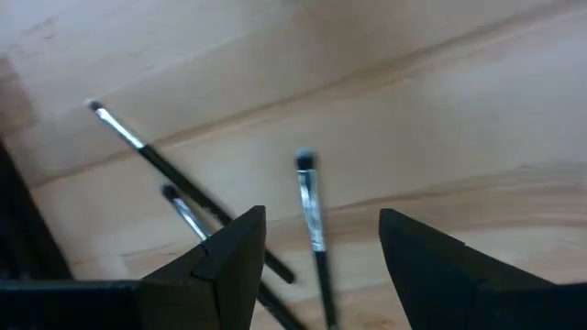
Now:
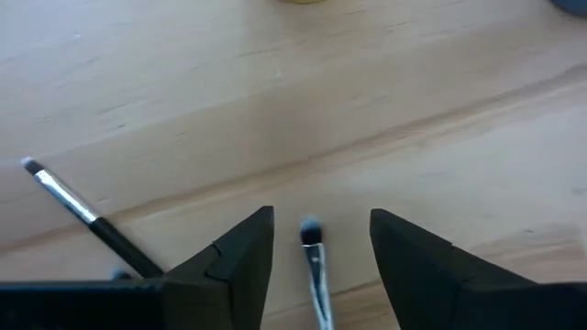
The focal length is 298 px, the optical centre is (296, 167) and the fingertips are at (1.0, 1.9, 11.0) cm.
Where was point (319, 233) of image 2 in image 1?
[313, 161]
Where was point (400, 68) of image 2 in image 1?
out of view
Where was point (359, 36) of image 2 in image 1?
out of view
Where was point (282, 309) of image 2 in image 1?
[281, 218]
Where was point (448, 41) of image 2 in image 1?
out of view
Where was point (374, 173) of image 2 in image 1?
[368, 107]
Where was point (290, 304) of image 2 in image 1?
[289, 215]
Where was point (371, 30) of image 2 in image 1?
out of view
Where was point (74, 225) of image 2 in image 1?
[127, 149]
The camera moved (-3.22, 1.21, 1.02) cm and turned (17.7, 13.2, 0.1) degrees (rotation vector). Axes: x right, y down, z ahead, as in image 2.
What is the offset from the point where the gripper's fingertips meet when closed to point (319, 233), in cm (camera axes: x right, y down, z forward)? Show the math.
In image 1: (313, 161)
Lens distortion: small
Corrected for the turn = (313, 161) rotated by (-17.7, -13.2, -0.1) degrees = (243, 257)
Shift in x = 243 - 319 = -76 px
Pixels from centre = 243 - 296 = -53 px
Depth = (focal length · move right - pixels from centre · move ahead) / shift = (298 · (-3.22) - (-53) · 1.02) / (-76) = (-959.56 - (-54.06)) / (-76) = -905.5 / (-76) = 11.9 cm
Right of the camera = (x - centre x) · depth / focal length = (319 - 296) · 11.9 / 298 = 0.9 cm
Down from the camera = (y - centre y) · depth / focal length = (233 - 167) · 11.9 / 298 = 2.6 cm
From the fingertips = (right, down, depth) - fingertips = (0.9, 2.6, 11.9) - (1.0, 1.9, 11.0) = (-0.1, 0.7, 0.9) cm
Between the fingers? maybe
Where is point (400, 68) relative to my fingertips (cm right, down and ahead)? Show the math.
In image 1: out of view, so can't triangulate
Estimated depth ≈ 12.3 cm
Right of the camera = (x - centre x) · depth / focal length = (400 - 296) · 12.3 / 298 = 4.3 cm
Down from the camera = (y - centre y) · depth / focal length = (68 - 167) · 12.3 / 298 = -4.1 cm
From the fingertips = (right, down, depth) - fingertips = (4.3, -4.1, 12.3) - (1.0, 1.9, 11.0) = (3.3, -6.0, 1.3) cm
Between the fingers? no
